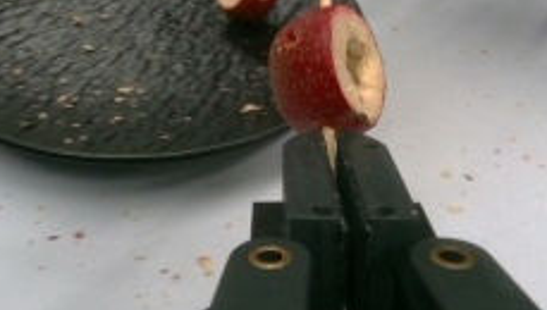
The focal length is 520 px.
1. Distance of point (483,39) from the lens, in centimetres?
The camera is 29.8 cm from point (483,39).
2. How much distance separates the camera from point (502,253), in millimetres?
193 mm, roughly.
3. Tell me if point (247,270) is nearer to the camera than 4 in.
Yep.
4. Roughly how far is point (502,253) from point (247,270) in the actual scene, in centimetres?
About 15.5 cm, straight-line.
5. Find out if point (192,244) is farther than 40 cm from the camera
Nope.
